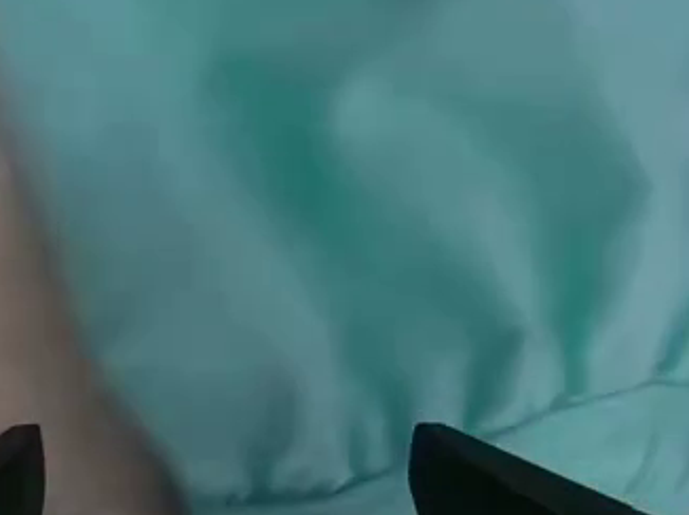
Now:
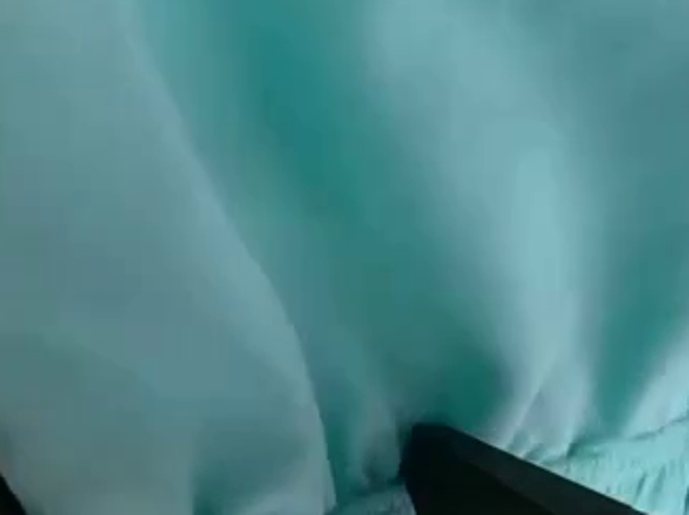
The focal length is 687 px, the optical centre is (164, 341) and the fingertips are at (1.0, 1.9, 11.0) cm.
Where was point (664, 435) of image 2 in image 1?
[632, 395]
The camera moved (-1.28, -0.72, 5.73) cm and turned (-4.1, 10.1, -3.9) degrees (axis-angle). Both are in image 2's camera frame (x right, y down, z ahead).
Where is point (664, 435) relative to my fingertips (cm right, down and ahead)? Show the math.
In image 1: (632, 395)
Lens distortion: small
Corrected for the turn = (632, 395) rotated by (4.1, -10.1, 3.9) degrees = (468, 368)
Shift in x = 468 - 664 = -196 px
Pixels from centre = 468 - 164 = 304 px
Depth = (focal length * move right - pixels from centre * move ahead) / shift = (687 * (-1.28) - 304 * 5.73) / (-196) = (-879.36 - 1741.92) / (-196) = -2621.28 / (-196) = 13.4 cm
Right of the camera ~ 9.9 cm
Down from the camera ~ 1.9 cm
Offset = (right, down, depth) - fingertips = (9.9, 1.9, 13.4) - (1.0, 1.9, 11.0) = (8.9, 0.0, 2.4) cm
Is that point where the fingertips would close? no
